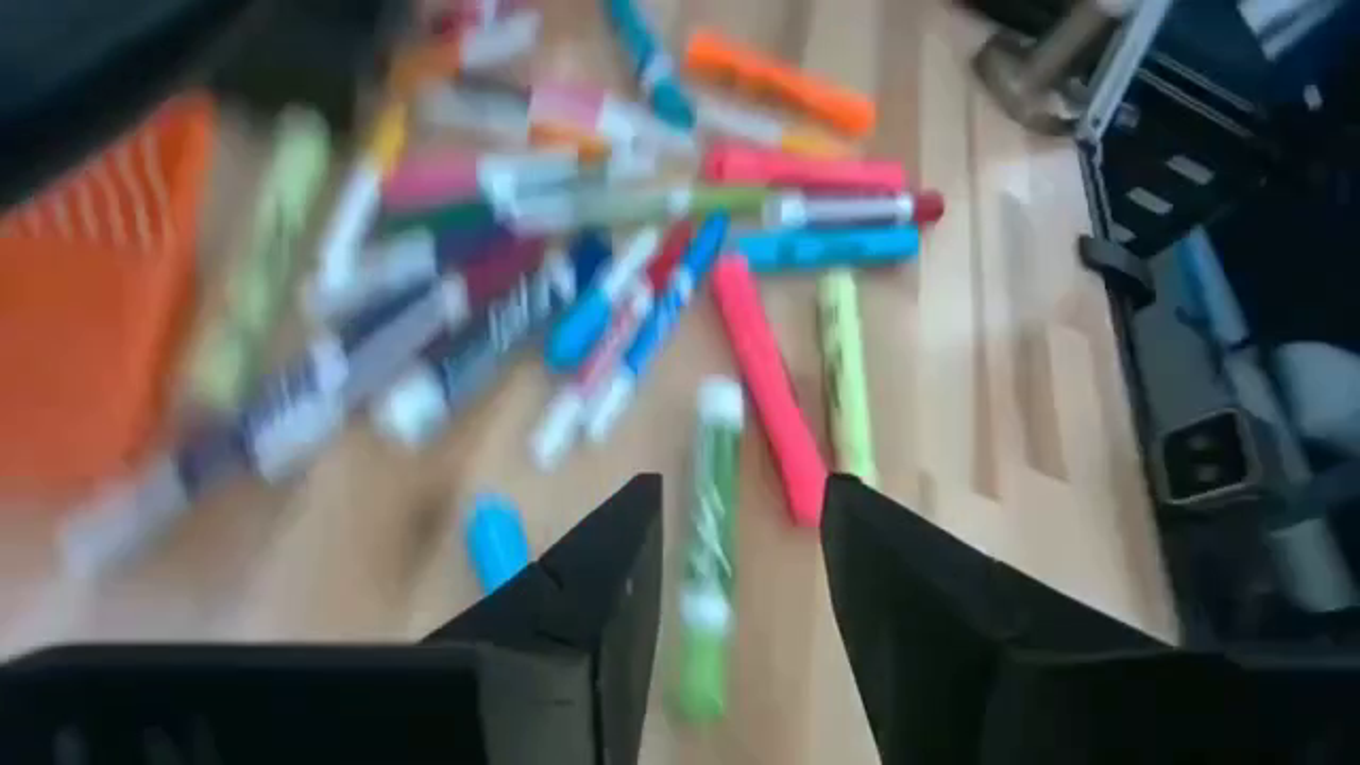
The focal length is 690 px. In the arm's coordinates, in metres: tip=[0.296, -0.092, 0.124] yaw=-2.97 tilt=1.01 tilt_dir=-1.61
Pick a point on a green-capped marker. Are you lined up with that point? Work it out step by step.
Green-capped marker: at (706, 587)
Going straight down, the gripper lands at: (586, 690)
Error right in the picture ≈ 0.034 m
Error up in the picture ≈ 0.031 m
Picture right, in the arm's axes = (cos(yaw), sin(yaw)) = (cos(-2.97), sin(-2.97)) = (-0.985, -0.171)
Picture up, in the arm's axes = (-sin(yaw), cos(yaw)) = (0.171, -0.985)
Move = error right × picture right + error up × picture up = 0.034 × (-0.985, -0.171) + 0.031 × (0.171, -0.985) = (-0.028, -0.036) m
New position = tip + move = (0.296, -0.092) + (-0.028, -0.036) = (0.268, -0.128) m
Distance to move = √((-0.028)² + (-0.036)²) = 0.046 m
Lined up (within 0.02 m)? 0.046 ≥ 0.02, so no
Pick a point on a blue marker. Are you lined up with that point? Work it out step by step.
Blue marker: at (606, 406)
Going straight down, the gripper lands at: (586, 690)
Error right in the picture ≈ -0.003 m
Error up in the picture ≈ 0.094 m
Picture right, in the arm's axes = (cos(yaw), sin(yaw)) = (cos(-2.97), sin(-2.97)) = (-0.985, -0.171)
Picture up, in the arm's axes = (-sin(yaw), cos(yaw)) = (0.171, -0.985)
Move = error right × picture right + error up × picture up = -0.003 × (-0.985, -0.171) + 0.094 × (0.171, -0.985) = (0.019, -0.092) m
New position = tip + move = (0.296, -0.092) + (0.019, -0.092) = (0.315, -0.184) m
Distance to move = √(0.019² + (-0.092)²) = 0.094 m
Lined up (within 0.02 m)? 0.094 ≥ 0.02, so no
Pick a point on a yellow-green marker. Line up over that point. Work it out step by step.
Yellow-green marker: at (224, 358)
Going straight down, the gripper lands at: (586, 690)
Error right in the picture ≈ -0.130 m
Error up in the picture ≈ 0.089 m
Picture right, in the arm's axes = (cos(yaw), sin(yaw)) = (cos(-2.97), sin(-2.97)) = (-0.985, -0.171)
Picture up, in the arm's axes = (-sin(yaw), cos(yaw)) = (0.171, -0.985)
Move = error right × picture right + error up × picture up = -0.130 × (-0.985, -0.171) + 0.089 × (0.171, -0.985) = (0.143, -0.065) m
New position = tip + move = (0.296, -0.092) + (0.143, -0.065) = (0.439, -0.157) m
Distance to move = √(0.143² + (-0.065)²) = 0.157 m
Lined up to begin with (within 0.02 m)? 0.157 ≥ 0.02, so no
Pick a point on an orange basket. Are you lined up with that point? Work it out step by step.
Orange basket: at (96, 236)
Going straight down, the gripper lands at: (586, 690)
Error right in the picture ≈ -0.174 m
Error up in the picture ≈ 0.119 m
Picture right, in the arm's axes = (cos(yaw), sin(yaw)) = (cos(-2.97), sin(-2.97)) = (-0.985, -0.171)
Picture up, in the arm's axes = (-sin(yaw), cos(yaw)) = (0.171, -0.985)
Move = error right × picture right + error up × picture up = -0.174 × (-0.985, -0.171) + 0.119 × (0.171, -0.985) = (0.192, -0.087) m
New position = tip + move = (0.296, -0.092) + (0.192, -0.087) = (0.488, -0.179) m
Distance to move = √(0.192² + (-0.087)²) = 0.211 m
Lined up (within 0.02 m)? 0.211 ≥ 0.02, so no
